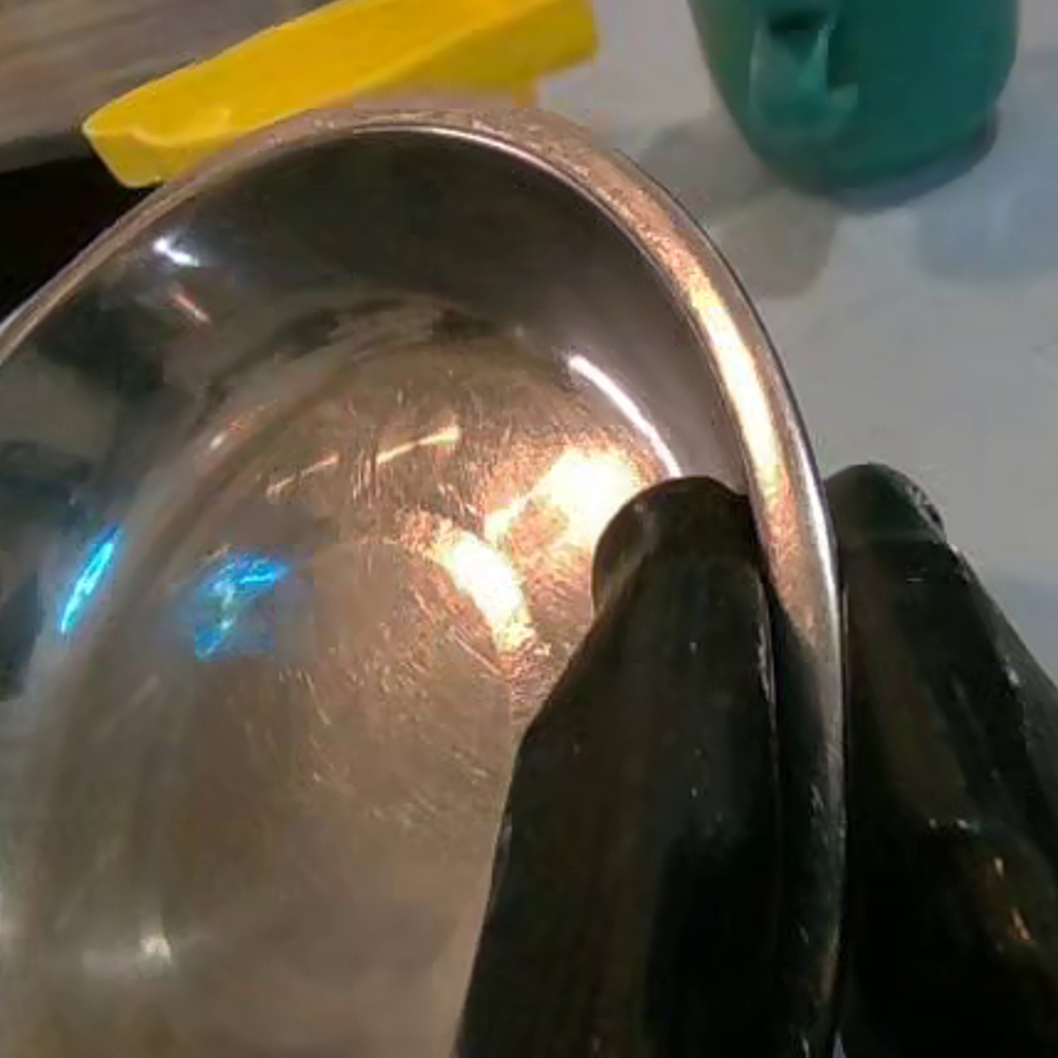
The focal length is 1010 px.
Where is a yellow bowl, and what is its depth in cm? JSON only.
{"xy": [480, 58], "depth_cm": 22.9}
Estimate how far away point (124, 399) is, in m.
0.158
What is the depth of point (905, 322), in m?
0.202
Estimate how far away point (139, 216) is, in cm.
14.8
